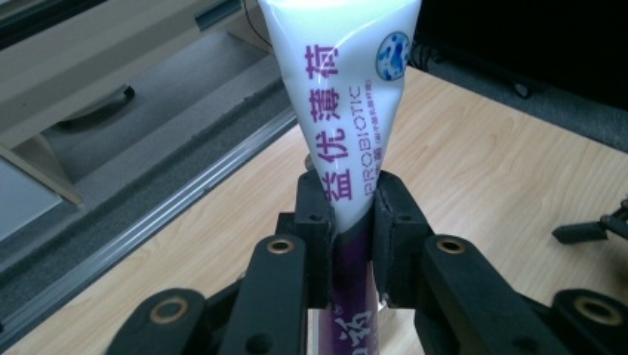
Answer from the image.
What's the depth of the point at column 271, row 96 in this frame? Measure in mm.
1487
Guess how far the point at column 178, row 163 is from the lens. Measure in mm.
1326
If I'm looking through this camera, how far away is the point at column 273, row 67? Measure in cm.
160.7
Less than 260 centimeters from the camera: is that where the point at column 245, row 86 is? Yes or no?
yes
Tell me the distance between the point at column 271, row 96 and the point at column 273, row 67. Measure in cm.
21.5
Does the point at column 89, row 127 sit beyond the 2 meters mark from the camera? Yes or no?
no
